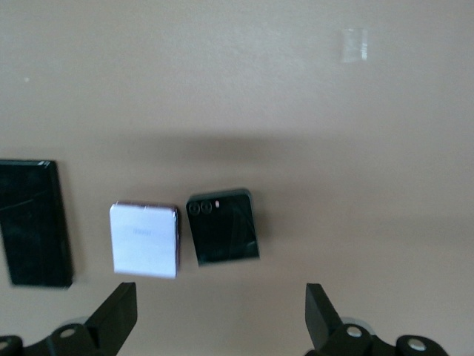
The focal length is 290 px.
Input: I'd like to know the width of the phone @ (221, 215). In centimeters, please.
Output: 7.0 cm
